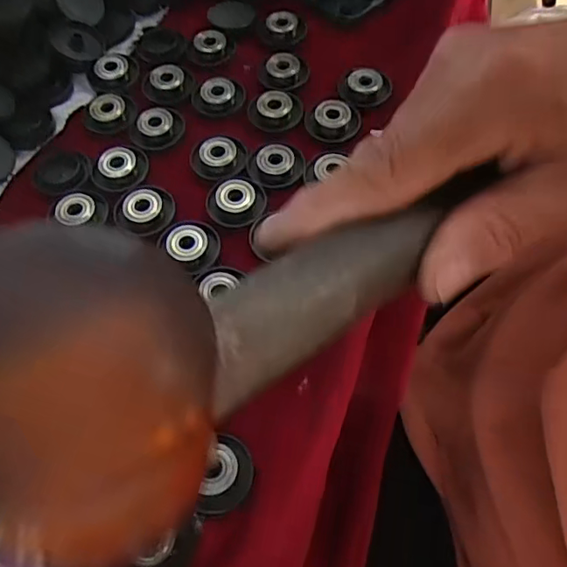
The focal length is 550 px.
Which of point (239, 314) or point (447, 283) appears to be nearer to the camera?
point (239, 314)

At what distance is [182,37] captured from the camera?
0.366 meters

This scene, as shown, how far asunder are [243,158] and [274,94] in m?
0.046

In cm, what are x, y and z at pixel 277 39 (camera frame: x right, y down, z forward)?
(-0.4, -16.0, 35.9)

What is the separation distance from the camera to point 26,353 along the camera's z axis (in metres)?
0.109

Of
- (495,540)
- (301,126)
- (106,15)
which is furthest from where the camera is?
(106,15)

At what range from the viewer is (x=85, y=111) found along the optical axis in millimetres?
333

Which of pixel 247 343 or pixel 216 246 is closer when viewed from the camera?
pixel 247 343

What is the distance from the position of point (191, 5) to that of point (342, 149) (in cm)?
16.3

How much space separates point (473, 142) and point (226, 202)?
167 mm

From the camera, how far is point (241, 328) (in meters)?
0.135

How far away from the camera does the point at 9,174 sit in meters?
0.316

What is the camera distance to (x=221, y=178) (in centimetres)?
30.7

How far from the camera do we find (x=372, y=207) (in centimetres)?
16.0

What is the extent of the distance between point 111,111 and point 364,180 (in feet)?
0.750

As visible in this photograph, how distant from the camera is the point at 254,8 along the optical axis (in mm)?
373

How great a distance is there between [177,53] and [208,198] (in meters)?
0.124

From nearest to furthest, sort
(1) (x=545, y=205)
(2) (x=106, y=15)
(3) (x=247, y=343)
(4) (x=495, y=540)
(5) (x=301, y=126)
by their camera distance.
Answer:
(3) (x=247, y=343), (1) (x=545, y=205), (4) (x=495, y=540), (5) (x=301, y=126), (2) (x=106, y=15)

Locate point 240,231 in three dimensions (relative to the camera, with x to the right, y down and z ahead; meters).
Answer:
(-0.023, -0.028, 0.293)

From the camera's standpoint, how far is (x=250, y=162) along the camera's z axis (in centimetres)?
31.3

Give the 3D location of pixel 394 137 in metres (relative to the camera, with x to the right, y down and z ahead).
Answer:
(0.032, -0.042, 0.157)

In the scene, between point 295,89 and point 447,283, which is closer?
point 447,283

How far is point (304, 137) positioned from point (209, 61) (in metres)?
0.091
